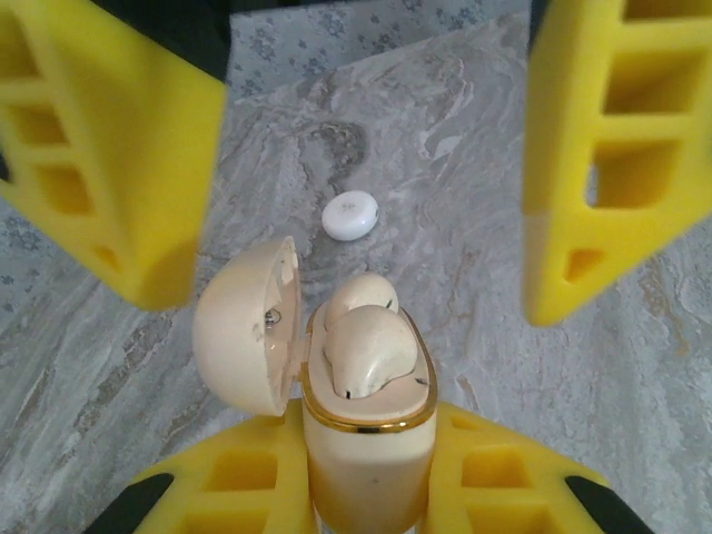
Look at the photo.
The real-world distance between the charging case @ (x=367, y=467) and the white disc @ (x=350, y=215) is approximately 30.7 centimeters.
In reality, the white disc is 4.9 centimeters wide.
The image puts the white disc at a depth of 36.0 centimeters.
